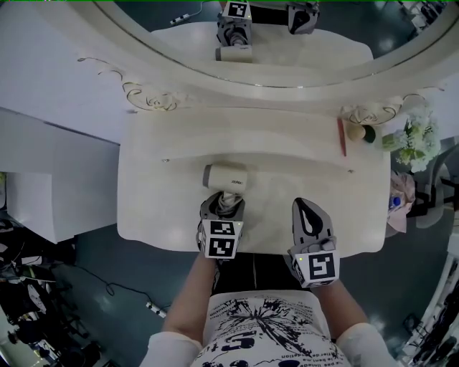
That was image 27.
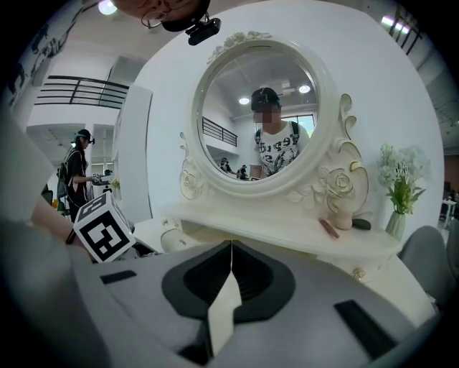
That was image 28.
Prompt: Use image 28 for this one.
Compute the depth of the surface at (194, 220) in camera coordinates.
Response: Measured from the camera, the surface at (194, 220) is 28.5 centimeters away.

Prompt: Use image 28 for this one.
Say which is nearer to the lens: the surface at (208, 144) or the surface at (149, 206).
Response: Looking at the surface at (208, 144) and the surface at (149, 206), what sits nearer the lens is the surface at (208, 144).

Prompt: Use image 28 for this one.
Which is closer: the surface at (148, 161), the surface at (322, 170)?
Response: Weighing the surface at (148, 161) against the surface at (322, 170) for camera distance, the nearer is the surface at (322, 170).

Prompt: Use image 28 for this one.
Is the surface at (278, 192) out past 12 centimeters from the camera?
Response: Yes

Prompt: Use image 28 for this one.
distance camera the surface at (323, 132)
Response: From the look of it, the surface at (323, 132) is 19.7 centimeters from the camera.

